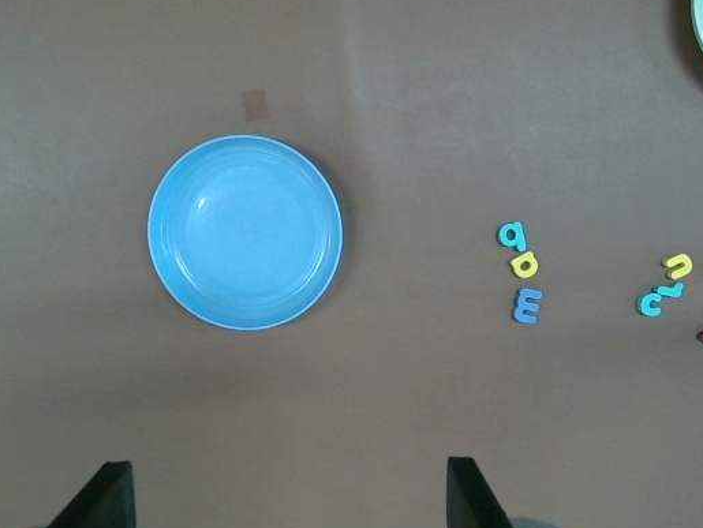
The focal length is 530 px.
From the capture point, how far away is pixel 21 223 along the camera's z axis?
1.793 feet

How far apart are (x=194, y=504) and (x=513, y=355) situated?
1.311ft

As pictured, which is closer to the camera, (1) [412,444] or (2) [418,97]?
(2) [418,97]

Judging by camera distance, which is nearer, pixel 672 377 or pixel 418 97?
pixel 418 97

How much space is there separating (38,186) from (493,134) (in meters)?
0.478

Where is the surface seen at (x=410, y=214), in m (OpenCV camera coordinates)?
(0.061, -0.051, 0.557)

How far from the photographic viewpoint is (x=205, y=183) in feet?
1.763

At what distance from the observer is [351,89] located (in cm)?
53.7

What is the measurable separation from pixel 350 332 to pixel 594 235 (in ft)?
0.908

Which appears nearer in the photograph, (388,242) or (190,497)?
(388,242)

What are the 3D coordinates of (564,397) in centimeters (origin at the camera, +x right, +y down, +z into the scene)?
(23.4, 14.8, 59.1)

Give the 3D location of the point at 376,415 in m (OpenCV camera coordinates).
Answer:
(0.027, 0.168, 0.588)

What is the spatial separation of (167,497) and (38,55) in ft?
1.640

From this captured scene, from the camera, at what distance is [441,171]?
552 mm

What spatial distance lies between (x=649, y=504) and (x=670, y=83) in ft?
1.510

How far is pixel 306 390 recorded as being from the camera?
581 millimetres

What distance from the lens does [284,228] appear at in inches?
21.57

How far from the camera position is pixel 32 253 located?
55.1 cm

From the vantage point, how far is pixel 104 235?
55.1 cm

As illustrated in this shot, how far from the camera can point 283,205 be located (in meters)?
0.545

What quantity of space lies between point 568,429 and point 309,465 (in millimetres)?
293
